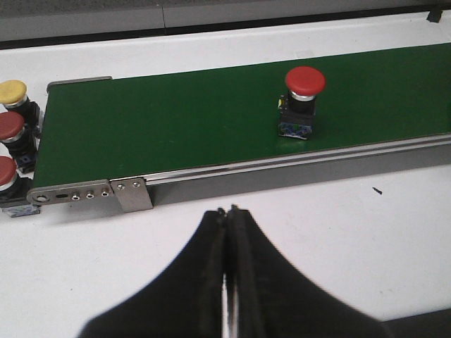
If the image were rotated 180 degrees, which side of the red button near x=304, y=80 would the yellow button near x=13, y=89 be on, left or right? Answer: right
The red button near x=304, y=80 gets reached by a sideways scan starting at the image centre if the scan goes which way, left or right? Answer: right
